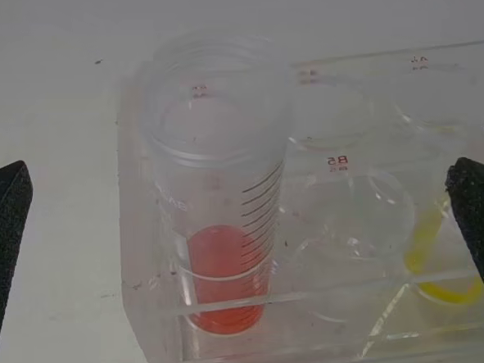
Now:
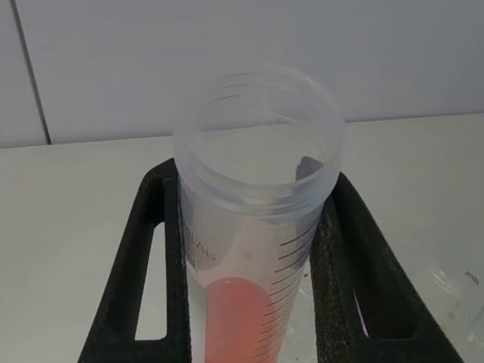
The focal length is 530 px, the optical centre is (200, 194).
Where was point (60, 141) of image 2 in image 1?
out of view
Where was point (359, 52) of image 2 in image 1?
out of view
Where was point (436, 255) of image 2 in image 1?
out of view
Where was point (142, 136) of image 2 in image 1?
out of view
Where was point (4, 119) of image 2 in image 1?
out of view
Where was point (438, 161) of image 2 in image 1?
out of view
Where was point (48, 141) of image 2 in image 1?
out of view
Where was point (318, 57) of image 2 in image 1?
out of view
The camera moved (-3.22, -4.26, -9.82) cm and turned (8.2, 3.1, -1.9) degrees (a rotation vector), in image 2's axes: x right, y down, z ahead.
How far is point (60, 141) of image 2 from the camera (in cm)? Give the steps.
Same point in image 1: out of view, so can't triangulate
Depth ≈ 44.4 cm
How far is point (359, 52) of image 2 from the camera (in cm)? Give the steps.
Same point in image 1: out of view, so can't triangulate
Depth ≈ 41.3 cm
